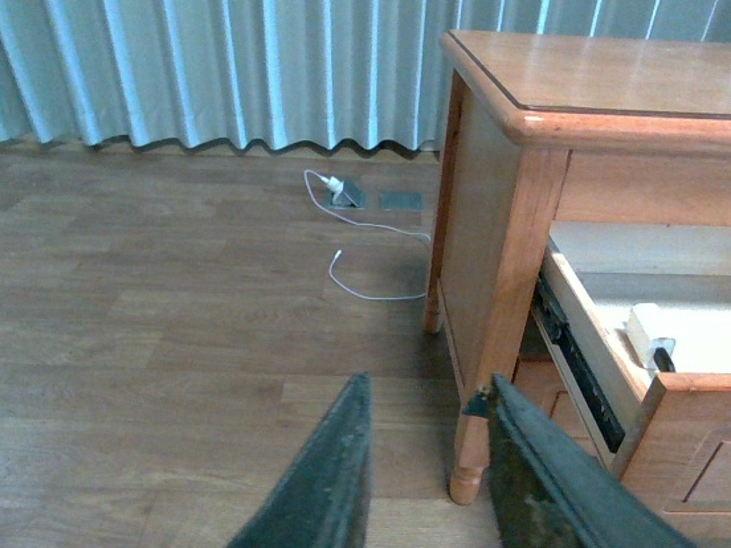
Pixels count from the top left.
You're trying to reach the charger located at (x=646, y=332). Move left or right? Should be right.
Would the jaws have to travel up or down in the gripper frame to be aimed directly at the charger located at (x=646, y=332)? It's down.
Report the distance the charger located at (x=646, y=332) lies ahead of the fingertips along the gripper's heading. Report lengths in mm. Roughly 285 mm ahead of the tips.
